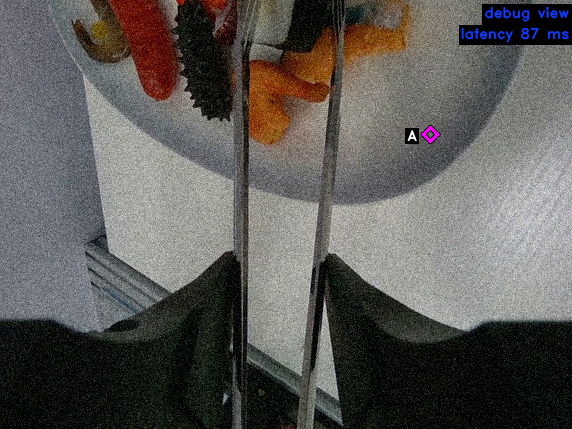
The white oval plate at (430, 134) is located 99 millimetres from the end effector's fingertips.
